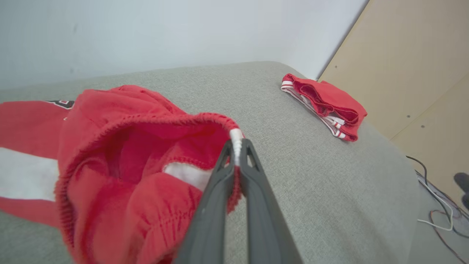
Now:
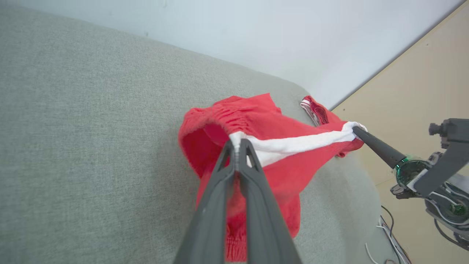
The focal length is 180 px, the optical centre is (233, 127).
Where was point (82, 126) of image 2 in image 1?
out of view
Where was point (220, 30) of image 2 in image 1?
[159, 31]
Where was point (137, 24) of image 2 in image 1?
[54, 65]
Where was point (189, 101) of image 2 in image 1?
hidden
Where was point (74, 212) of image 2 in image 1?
out of view
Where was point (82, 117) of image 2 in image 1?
out of view
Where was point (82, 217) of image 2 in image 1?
out of view
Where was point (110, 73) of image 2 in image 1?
out of view
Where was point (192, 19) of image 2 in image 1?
[117, 31]
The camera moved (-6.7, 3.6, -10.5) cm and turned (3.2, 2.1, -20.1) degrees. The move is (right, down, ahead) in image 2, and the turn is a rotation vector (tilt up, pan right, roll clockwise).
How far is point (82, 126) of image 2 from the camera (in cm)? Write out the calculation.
In image 1: out of view, so can't triangulate
Depth ~ 15.8 cm
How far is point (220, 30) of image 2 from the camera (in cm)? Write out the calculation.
In image 1: (159, 31)
Lens distortion: small
Without the rotation = (159, 31) rotated by (-3.2, -2.1, 20.1) degrees = (189, 22)
Disparity in x = 189 - 220 = -31 px
Pixels from centre = 189 - 233 = -44 px
Depth = (focal length * move right - pixels from centre * move ahead) / disparity = (180 * (-6.7) - (-44) * (-10.5)) / (-31) = (-1206 - 462) / (-31) = -1668 / (-31) = 53.8 cm
